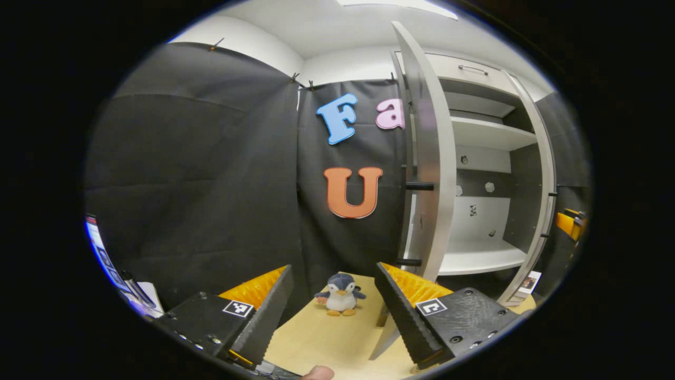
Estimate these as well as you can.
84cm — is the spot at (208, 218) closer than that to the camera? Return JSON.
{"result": true}
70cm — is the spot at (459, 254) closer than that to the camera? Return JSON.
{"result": true}
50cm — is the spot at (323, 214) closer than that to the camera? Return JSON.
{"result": false}
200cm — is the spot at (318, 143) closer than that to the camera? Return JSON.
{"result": true}
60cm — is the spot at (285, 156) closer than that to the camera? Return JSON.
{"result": false}
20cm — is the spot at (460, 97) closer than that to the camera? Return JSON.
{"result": false}
